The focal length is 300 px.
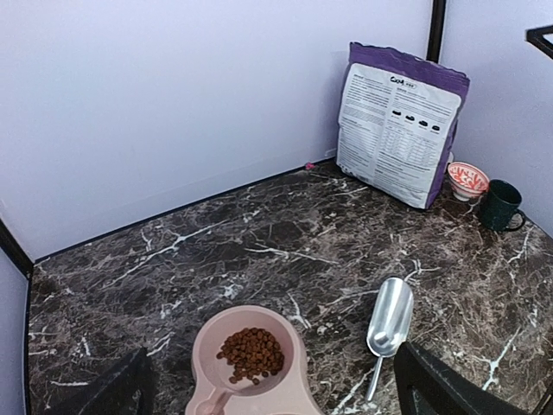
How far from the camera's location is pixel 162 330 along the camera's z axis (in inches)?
16.41

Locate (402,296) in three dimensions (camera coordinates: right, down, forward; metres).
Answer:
(0.189, 0.124, 0.381)

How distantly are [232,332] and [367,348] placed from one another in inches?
7.75

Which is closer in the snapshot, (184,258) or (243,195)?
(184,258)

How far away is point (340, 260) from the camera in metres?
0.508

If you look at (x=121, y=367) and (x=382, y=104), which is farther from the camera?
(x=382, y=104)

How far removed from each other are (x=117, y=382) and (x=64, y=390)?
441 mm

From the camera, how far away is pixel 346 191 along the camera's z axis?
65.5 centimetres

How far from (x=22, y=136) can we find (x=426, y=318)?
2.526 ft

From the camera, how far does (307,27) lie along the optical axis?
1.784 ft

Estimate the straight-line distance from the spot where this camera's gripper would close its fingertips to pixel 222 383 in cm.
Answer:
30.8

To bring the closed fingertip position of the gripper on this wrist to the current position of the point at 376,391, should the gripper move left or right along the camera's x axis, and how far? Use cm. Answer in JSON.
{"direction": "right", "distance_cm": 14.2}

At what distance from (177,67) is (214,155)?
0.209m

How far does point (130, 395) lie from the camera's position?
0.074 meters

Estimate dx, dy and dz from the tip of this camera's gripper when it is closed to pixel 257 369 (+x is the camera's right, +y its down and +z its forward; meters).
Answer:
(-0.018, 0.160, 0.265)

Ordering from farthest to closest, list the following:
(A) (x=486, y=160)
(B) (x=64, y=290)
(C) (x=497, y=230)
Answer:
(A) (x=486, y=160), (C) (x=497, y=230), (B) (x=64, y=290)

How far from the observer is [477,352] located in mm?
345

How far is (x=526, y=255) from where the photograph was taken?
46.9 cm

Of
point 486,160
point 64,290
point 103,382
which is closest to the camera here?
point 103,382

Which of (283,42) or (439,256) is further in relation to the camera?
(283,42)

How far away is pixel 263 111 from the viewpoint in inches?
24.45

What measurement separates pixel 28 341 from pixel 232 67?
0.648m

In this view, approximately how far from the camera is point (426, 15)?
64.4cm

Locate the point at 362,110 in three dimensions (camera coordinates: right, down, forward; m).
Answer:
(0.191, -0.202, 0.565)

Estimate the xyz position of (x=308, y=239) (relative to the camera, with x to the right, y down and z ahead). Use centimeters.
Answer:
(7.4, 5.8, 55.0)

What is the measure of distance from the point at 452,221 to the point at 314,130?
39.3 centimetres

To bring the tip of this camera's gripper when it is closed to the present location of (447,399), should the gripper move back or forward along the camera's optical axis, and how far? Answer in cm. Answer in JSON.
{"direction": "back", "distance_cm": 3.5}
